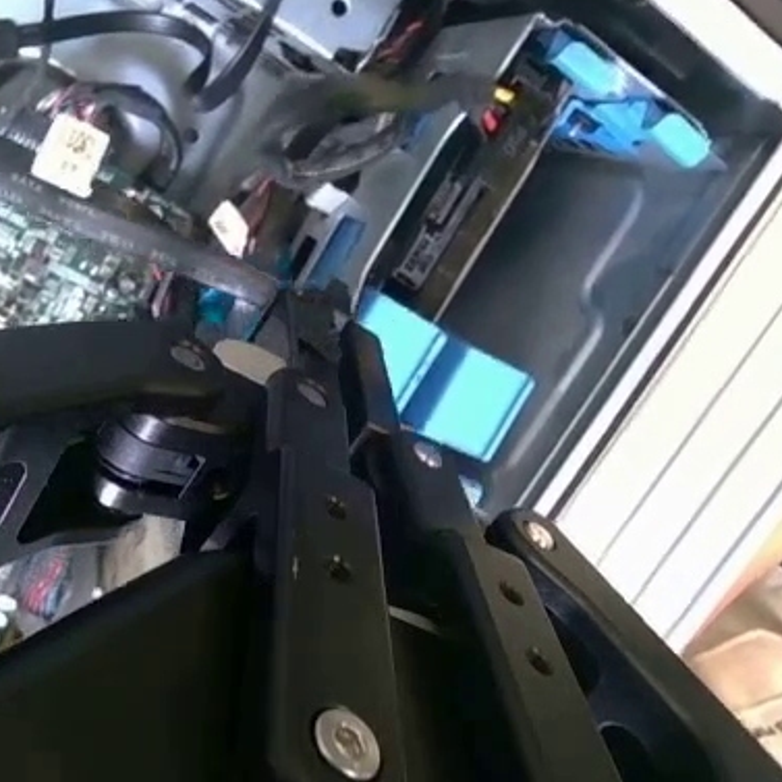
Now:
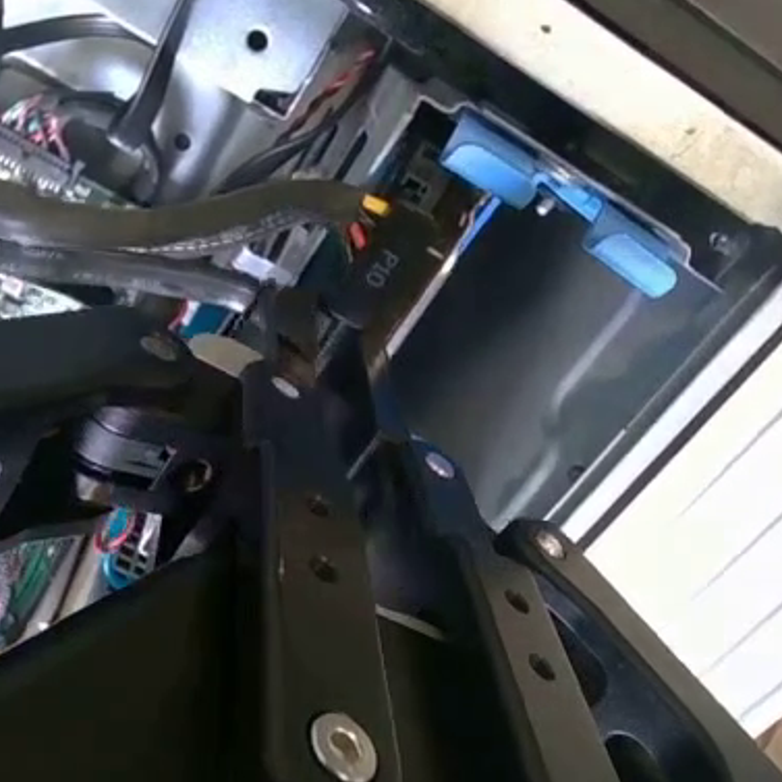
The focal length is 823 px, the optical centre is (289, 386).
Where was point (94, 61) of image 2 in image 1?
[116, 61]
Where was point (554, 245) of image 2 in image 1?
[540, 192]
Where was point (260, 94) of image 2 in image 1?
[339, 52]
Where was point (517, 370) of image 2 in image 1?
[537, 282]
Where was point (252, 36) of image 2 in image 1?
[335, 3]
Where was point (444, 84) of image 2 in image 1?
[541, 10]
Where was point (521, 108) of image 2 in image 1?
[597, 27]
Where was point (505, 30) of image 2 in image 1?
out of view
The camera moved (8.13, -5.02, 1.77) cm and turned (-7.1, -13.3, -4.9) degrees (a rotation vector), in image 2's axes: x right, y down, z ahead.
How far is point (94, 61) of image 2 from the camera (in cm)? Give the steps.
Same point in image 1: (116, 61)
Lens distortion: small
Without the rotation = (116, 61) rotated by (7.1, 13.3, 4.9) degrees = (339, -63)
Disparity in x = 339 − 94 = 245 px
Pixels from centre = 339 − 289 = 50 px
Depth = (focal length × move right − pixels from centre × move ahead) ÷ disparity = (823 × 8.13 − 50 × 1.77) ÷ 245 = (6690.99 − 88.5) ÷ 245 = 6602.49 ÷ 245 = 26.9 cm
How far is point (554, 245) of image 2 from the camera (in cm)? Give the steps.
Same point in image 1: (540, 192)
Lens distortion: small
Without the rotation = (540, 192) rotated by (7.1, 13.3, 4.9) degrees = (808, 86)
Disparity in x = 808 − 554 = 254 px
Pixels from centre = 808 − 289 = 519 px
Depth = (focal length × move right − pixels from centre × move ahead) ÷ disparity = (823 × 8.13 − 519 × 1.77) ÷ 254 = (6690.99 − 918.63) ÷ 254 = 5772.36 ÷ 254 = 22.7 cm
